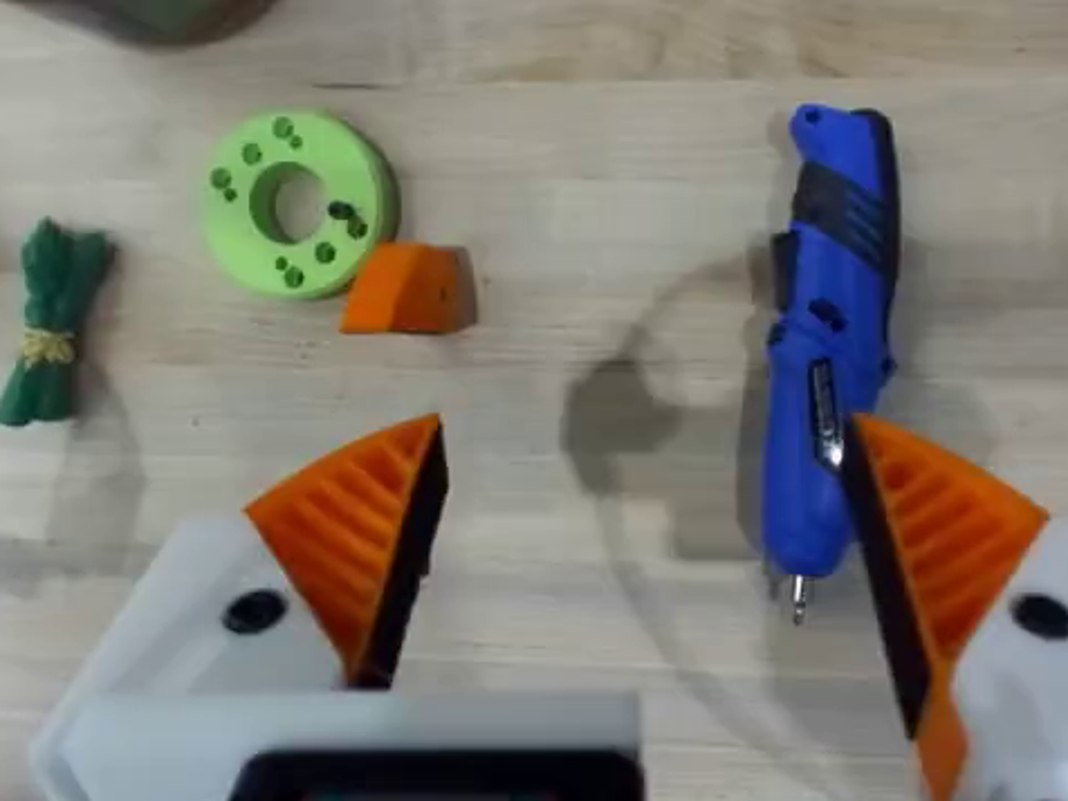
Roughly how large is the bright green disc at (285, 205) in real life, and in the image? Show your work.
Actual size ~ 8.9 cm
Edge pixels: (205, 205), (396, 205)
Size in pixels = 396 - 205 = 191 px
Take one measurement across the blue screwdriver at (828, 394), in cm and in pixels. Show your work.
Actual size ~ 19.9 cm
Edge pixels: (820, 578), (842, 110)
Size in pixels = sqrt((842 - 820)**2 + (578 - 110)**2) = 469 px
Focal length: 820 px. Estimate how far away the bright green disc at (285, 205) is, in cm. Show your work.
Distance from the camera = focal length * actual size / size in pixels = 820 * 8.9 / 191 = 38.2 cm
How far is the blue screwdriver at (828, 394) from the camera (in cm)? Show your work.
Distance from the camera = focal length * actual size / size in pixels = 820 * 19.9 / 469 = 34.8 cm
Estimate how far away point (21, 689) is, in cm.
43.3
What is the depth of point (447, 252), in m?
0.394
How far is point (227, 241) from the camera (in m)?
0.385
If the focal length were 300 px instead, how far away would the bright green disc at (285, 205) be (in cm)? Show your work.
Distance from the camera = focal length * actual size / size in pixels = 300 * 8.9 / 191 = 14.0 cm
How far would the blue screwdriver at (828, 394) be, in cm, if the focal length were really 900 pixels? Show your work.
Distance from the camera = focal length * actual size / size in pixels = 900 * 19.9 / 469 = 38.2 cm
